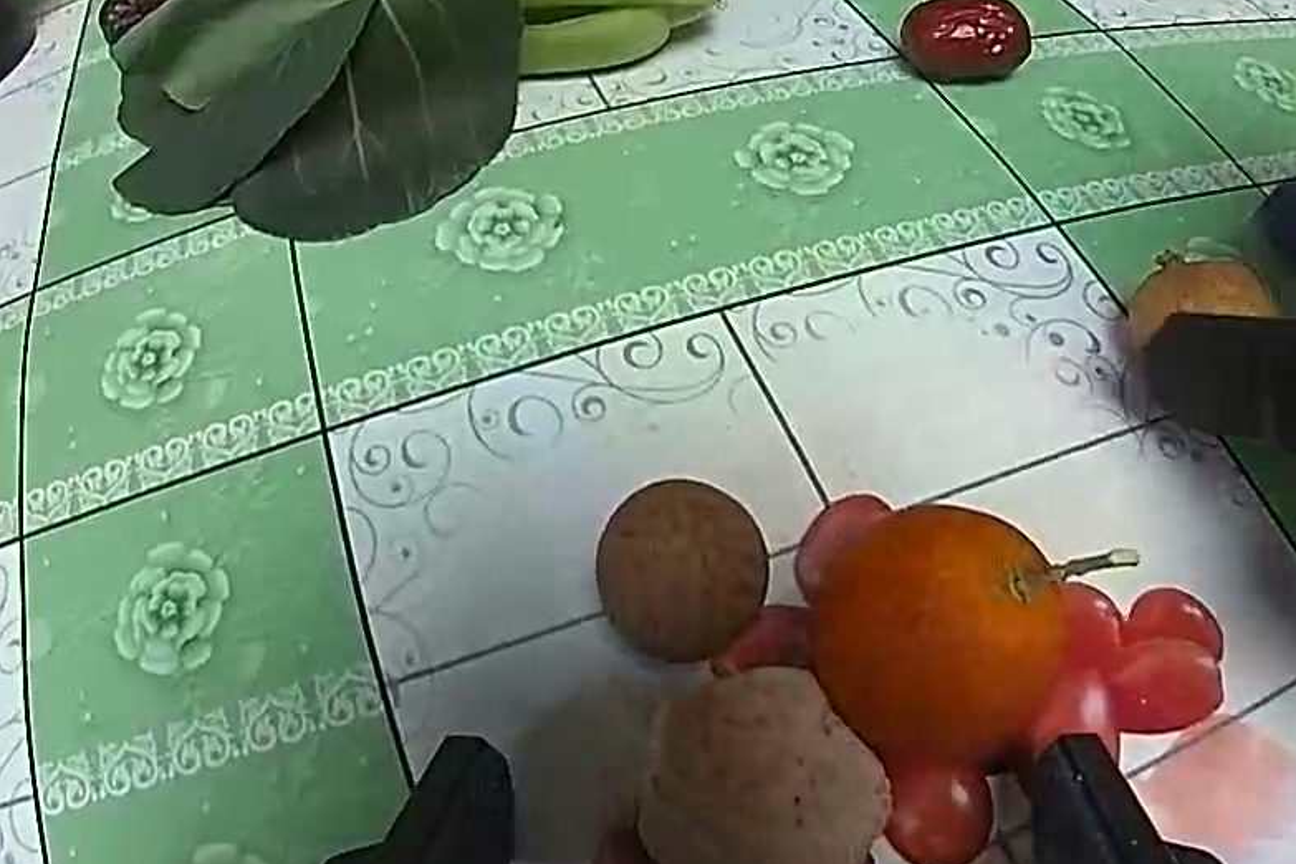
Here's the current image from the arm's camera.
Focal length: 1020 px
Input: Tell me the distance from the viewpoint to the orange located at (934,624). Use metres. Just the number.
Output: 0.108
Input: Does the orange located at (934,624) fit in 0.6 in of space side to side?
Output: No.
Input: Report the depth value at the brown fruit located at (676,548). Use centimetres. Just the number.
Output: 12.2
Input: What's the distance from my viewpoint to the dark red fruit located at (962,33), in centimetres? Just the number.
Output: 19.7
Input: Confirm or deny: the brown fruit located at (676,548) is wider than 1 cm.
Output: Yes.
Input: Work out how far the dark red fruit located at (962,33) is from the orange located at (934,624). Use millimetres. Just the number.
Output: 143
